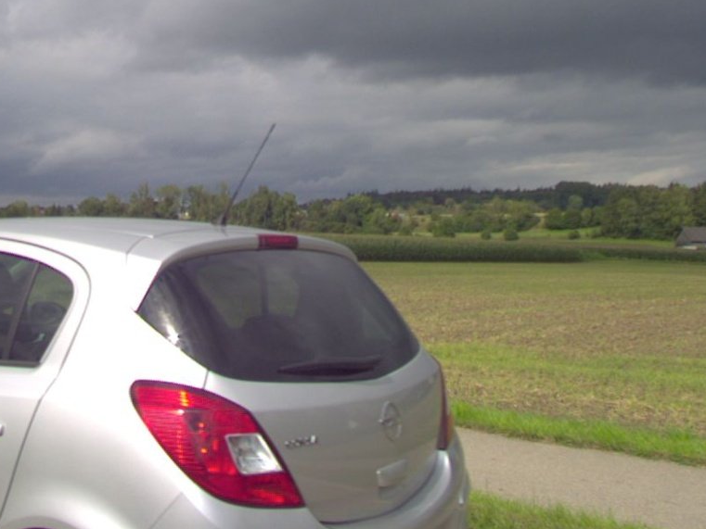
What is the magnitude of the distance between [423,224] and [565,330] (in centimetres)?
2764

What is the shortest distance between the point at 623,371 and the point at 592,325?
11.8 m

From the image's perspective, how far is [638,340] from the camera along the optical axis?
87.8 feet

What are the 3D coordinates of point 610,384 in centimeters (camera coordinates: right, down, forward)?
(407, 185, 1686)

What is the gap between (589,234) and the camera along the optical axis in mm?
2073

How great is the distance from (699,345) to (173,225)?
25520 millimetres

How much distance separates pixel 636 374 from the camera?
18.3 metres

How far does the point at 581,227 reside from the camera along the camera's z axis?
2112mm

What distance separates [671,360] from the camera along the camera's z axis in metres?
21.6

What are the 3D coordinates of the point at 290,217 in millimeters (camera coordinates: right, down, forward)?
(-181, -133, 2672)

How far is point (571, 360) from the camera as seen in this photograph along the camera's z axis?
21187 mm

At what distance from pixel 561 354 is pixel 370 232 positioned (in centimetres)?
2035

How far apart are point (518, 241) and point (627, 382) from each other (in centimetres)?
1571

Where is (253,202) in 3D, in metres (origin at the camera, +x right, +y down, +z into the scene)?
(-0.27, -0.16, 2.52)

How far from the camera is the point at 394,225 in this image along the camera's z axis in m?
2.22

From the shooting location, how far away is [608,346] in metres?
24.6

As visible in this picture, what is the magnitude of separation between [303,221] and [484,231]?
45 centimetres

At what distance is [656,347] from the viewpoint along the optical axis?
25.5 meters
